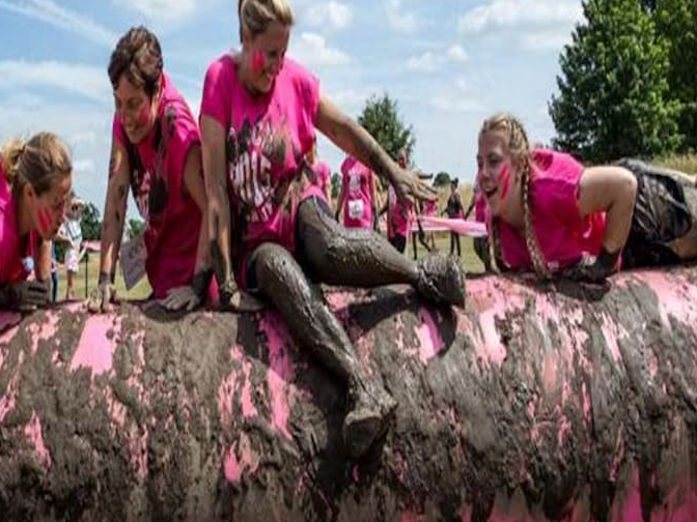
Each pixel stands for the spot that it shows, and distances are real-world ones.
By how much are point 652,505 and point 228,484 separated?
1.62 meters

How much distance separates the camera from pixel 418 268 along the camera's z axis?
12.5 ft

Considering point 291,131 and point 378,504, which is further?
point 291,131

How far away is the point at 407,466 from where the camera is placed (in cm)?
347

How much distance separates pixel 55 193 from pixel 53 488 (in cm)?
120

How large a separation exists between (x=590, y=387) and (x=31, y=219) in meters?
2.31

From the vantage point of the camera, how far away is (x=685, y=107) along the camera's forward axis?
49926mm

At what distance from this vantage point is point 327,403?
3.48 meters

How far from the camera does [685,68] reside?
5220 centimetres

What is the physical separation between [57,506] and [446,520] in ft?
4.49

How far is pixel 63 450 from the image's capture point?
3.33 m

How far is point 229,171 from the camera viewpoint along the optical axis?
3.99m

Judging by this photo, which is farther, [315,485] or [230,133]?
[230,133]

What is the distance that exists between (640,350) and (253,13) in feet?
6.60

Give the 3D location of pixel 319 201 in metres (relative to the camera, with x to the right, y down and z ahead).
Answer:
(-0.12, -0.25, 4.07)

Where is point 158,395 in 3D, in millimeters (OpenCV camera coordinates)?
(-679, 479, 3431)

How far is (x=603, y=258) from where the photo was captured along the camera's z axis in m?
4.14

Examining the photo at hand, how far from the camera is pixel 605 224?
4.34 meters

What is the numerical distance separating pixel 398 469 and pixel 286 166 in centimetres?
134

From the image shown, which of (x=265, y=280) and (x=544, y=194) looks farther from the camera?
(x=544, y=194)

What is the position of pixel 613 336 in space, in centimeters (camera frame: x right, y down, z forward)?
(104, 30, 389)
